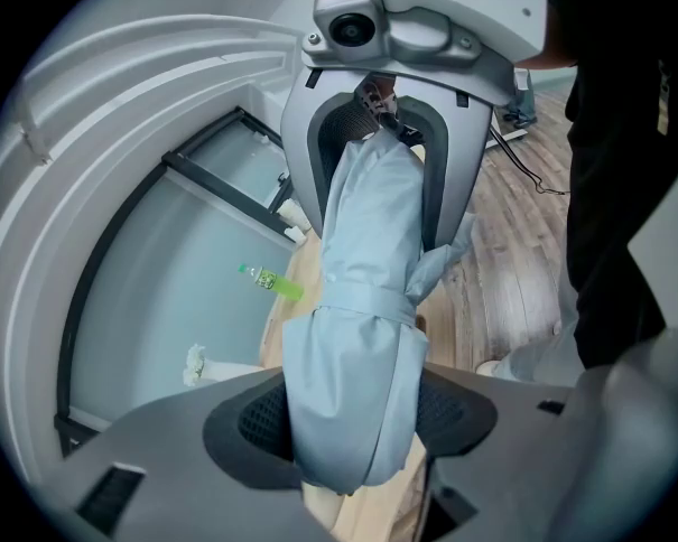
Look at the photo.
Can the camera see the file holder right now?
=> no
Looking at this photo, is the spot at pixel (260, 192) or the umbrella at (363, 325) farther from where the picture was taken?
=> That's the spot at pixel (260, 192).
